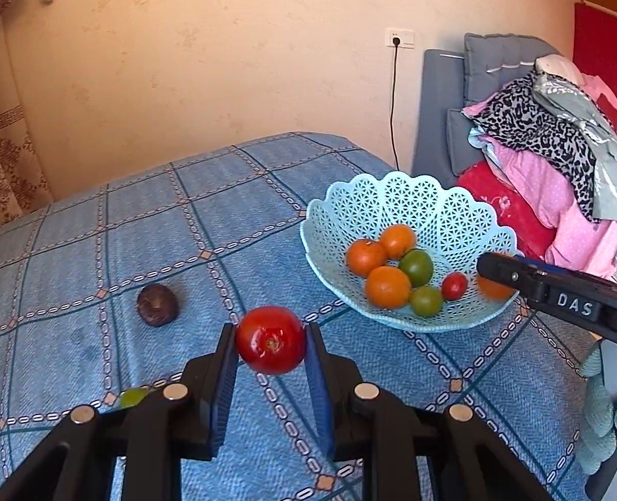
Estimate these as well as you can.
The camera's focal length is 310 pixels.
the depth at the tomato at (270, 340)? Roughly 10.9 cm.
Need depth of the surface at (495, 139) from the camera. 117.9 cm or so.
If I drew a straight line from the surface at (19, 358) to the tomato at (270, 340), how long would it be? Roughly 29.9 cm in a straight line.
At what distance from the camera does the surface at (19, 358) appear? The surface at (19, 358) sits about 19.9 cm away.
